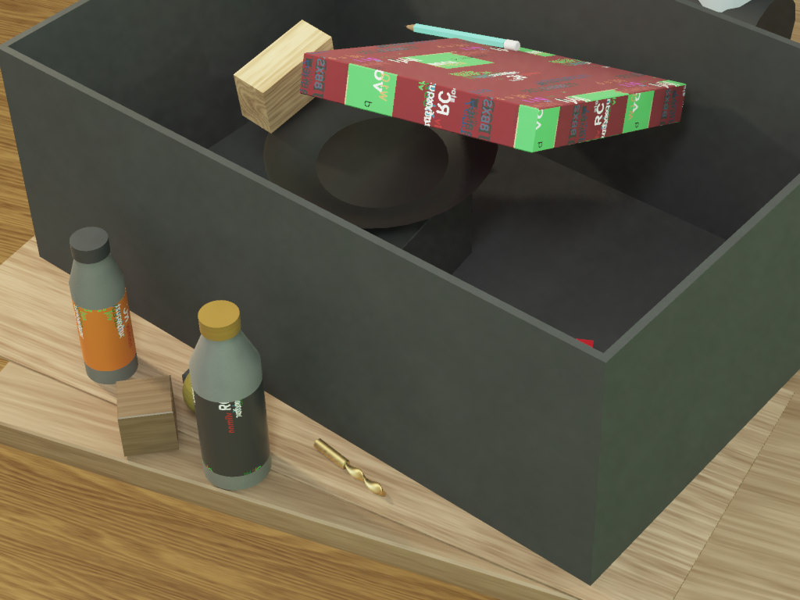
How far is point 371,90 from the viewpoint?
135.1 cm

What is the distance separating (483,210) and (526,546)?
399mm

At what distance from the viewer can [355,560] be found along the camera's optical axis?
218.5 centimetres

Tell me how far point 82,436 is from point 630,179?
21.51 inches

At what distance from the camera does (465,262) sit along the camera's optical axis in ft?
5.074

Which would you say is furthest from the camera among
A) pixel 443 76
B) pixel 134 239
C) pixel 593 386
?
pixel 134 239

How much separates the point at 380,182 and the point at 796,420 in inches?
15.43

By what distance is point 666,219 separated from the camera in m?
1.584

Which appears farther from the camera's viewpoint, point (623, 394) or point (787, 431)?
point (787, 431)

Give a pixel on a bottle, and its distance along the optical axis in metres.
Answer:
(101, 308), 1.392 metres

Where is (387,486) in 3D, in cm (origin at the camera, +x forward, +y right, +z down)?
(135.1, -0.9, 14.3)

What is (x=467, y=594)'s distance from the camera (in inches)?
84.26

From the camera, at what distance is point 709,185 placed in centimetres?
153.9

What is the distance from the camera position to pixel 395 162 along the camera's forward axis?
149.6cm

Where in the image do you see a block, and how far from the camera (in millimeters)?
[147,416], 1357 millimeters

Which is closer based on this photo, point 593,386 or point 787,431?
point 593,386

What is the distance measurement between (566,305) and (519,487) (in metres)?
0.273

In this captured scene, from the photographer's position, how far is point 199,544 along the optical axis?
7.257 feet

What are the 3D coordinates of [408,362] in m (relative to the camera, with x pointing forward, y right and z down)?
(1.275, 0.006, 0.045)
